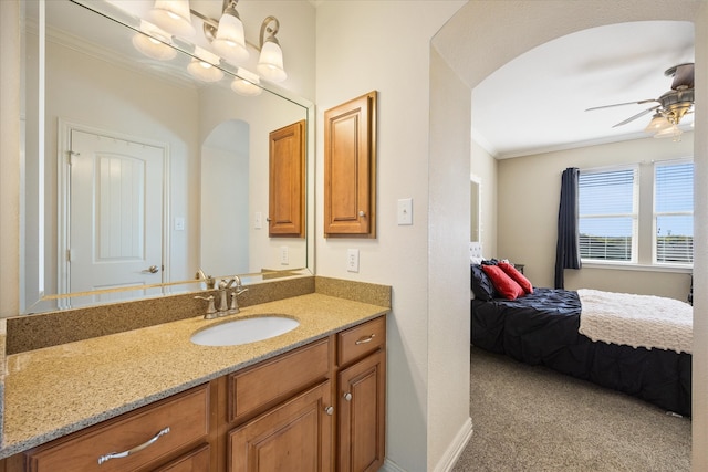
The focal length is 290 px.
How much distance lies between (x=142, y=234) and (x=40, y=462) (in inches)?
31.9

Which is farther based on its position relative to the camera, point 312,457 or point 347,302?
point 347,302

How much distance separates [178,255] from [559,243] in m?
5.07

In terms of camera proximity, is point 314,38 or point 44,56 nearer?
point 44,56

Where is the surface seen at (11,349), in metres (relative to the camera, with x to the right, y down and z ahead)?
(-0.99, 0.33, 0.84)

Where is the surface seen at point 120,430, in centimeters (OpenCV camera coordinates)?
(-50, 42, 62)

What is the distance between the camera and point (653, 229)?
394cm

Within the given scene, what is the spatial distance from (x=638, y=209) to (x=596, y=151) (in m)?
0.99

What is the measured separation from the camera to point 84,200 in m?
1.01

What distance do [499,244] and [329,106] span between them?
454 centimetres

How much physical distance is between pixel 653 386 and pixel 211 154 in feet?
10.5

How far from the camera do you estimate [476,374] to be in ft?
8.28

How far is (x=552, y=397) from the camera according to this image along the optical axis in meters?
2.17

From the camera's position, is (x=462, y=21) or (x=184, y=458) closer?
(x=184, y=458)

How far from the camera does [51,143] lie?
0.94 meters

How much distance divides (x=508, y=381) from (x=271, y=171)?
96.6 inches

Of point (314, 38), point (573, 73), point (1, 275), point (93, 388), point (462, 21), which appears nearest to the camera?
point (93, 388)

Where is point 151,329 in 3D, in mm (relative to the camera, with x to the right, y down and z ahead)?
(-755, 350, 1080)

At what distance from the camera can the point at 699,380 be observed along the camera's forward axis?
1.00 m

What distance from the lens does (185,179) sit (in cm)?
129

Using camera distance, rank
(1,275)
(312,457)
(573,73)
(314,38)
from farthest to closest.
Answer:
(573,73) → (314,38) → (312,457) → (1,275)

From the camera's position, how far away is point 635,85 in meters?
2.72

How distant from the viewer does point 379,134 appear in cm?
146
